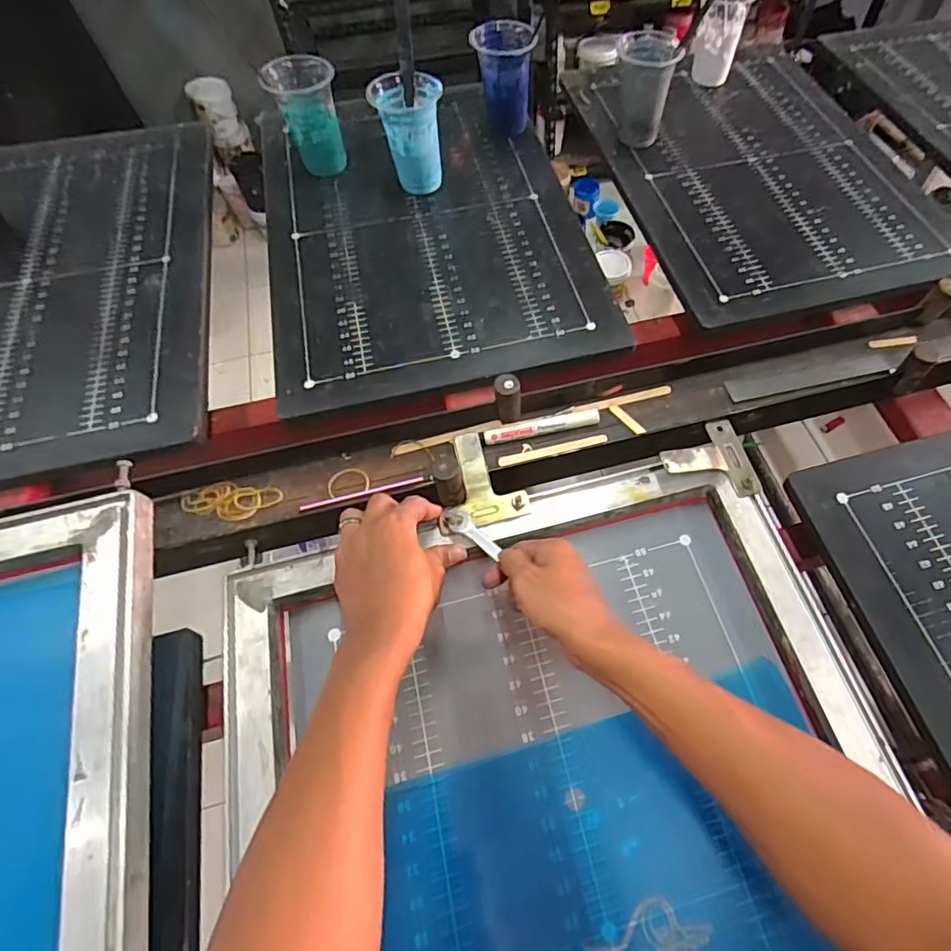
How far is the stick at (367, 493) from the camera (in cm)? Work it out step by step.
Opposite edges: (300, 511), (425, 479)
True size across the view ≈ 12.3 cm
Size in the image = √((425 − 300)² + (511 − 479)²) = 129 px
Focal length ≈ 550 px
Depth = focal length × true size ÷ size in the image = 550 × 12.3 ÷ 129 = 52.4 cm
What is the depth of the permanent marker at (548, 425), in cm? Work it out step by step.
Opposite edges: (483, 438), (600, 414)
True size across the view ≈ 12.0 cm
Size in the image = √((600 − 483)² + (438 − 414)²) = 119 px
Depth = focal length × true size ÷ size in the image = 550 × 12.0 ÷ 119 = 55.5 cm
